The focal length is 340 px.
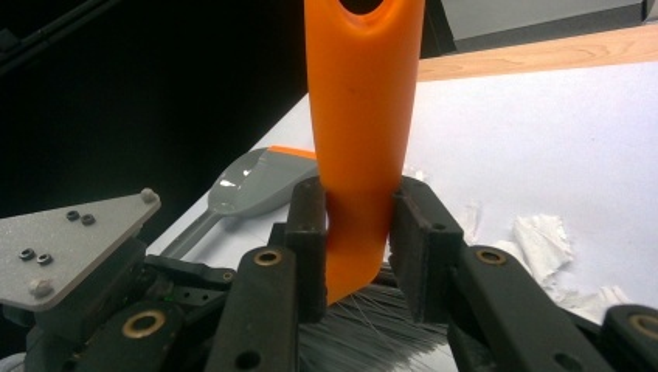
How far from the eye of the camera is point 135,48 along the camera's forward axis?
0.792 m

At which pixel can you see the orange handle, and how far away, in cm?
(360, 132), 8.4 cm

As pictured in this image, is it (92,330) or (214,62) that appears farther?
(214,62)

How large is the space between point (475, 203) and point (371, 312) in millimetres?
120

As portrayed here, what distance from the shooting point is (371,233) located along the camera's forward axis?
0.325 ft

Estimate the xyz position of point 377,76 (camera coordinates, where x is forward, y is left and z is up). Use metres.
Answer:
(0.078, -0.011, 0.025)

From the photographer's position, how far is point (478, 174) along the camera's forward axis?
0.292 m

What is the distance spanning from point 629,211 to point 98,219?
29.7cm

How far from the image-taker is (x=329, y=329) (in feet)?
0.837

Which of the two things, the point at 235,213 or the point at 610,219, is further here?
the point at 235,213

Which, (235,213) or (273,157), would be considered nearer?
(235,213)

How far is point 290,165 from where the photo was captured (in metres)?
0.482

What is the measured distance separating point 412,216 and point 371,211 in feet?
0.049

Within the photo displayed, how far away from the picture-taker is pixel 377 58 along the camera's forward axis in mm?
76

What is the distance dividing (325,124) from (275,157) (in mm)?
445

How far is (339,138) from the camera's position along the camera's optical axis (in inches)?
3.38

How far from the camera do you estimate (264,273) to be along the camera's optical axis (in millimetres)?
66

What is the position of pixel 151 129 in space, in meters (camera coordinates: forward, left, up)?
(0.845, 0.445, 0.141)
